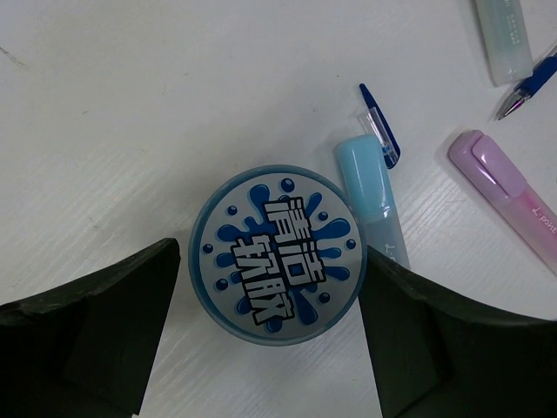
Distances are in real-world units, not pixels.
What's the distance between point [481, 38] and point [458, 199]?
Roughly 102 mm
How long would a straight line from point [300, 156] to point [375, 128] be?
Roughly 47 mm
What's the distance to point [300, 156] from the camera position?
Roughly 191 mm
